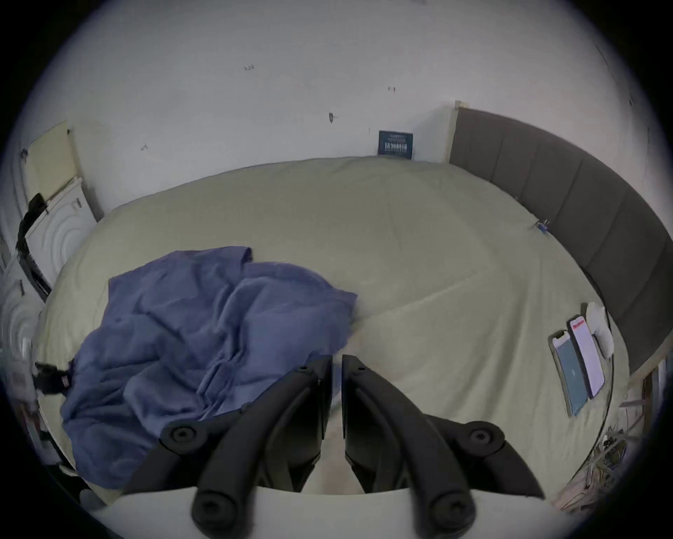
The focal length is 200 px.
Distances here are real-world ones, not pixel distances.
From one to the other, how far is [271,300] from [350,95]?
0.898 meters

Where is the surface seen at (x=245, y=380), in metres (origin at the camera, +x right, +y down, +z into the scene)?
(-0.088, 0.106, 0.159)

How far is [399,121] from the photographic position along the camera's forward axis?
729mm

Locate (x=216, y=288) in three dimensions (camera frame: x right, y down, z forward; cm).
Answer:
(-16.0, 2.4, 23.4)

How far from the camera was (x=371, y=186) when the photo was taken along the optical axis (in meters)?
0.493

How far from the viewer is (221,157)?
732mm

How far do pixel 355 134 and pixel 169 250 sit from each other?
842 mm

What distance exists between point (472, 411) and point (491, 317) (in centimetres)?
12.8

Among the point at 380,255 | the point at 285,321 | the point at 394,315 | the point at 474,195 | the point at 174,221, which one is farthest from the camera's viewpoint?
the point at 474,195

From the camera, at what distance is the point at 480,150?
0.556m

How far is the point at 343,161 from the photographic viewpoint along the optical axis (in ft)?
2.310

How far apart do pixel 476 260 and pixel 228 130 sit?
3.313 feet

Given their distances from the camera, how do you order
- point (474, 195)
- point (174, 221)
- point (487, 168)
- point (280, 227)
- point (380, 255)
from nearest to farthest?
point (380, 255) < point (280, 227) < point (174, 221) < point (474, 195) < point (487, 168)

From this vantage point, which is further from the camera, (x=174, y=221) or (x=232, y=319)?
(x=174, y=221)

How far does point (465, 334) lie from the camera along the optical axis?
7.90 inches

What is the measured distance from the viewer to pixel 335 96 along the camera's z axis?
2.074ft

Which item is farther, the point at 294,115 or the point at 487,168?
the point at 294,115

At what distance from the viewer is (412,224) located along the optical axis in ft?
1.178

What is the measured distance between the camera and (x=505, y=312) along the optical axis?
0.698ft

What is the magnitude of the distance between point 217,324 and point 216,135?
2.977 ft

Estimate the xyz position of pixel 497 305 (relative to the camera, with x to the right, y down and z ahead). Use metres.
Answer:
(0.231, 0.050, 0.222)

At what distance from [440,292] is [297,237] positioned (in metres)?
0.241

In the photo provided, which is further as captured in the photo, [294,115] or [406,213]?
[294,115]
